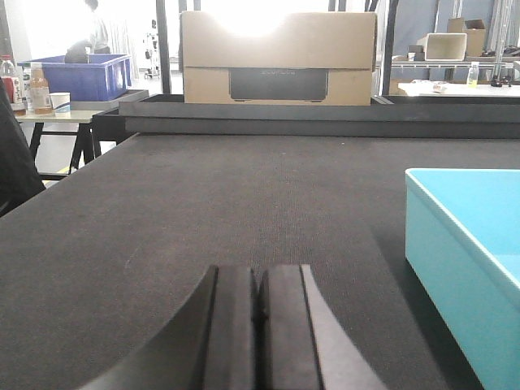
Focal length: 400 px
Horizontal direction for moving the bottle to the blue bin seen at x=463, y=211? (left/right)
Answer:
right
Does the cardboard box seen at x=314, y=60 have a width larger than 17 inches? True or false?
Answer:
false
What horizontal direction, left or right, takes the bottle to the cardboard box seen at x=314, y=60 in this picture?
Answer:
right
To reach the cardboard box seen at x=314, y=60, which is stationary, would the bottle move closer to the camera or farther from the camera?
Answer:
closer
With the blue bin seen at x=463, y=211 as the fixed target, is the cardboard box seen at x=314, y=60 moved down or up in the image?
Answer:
down
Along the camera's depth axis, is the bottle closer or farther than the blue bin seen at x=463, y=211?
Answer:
farther
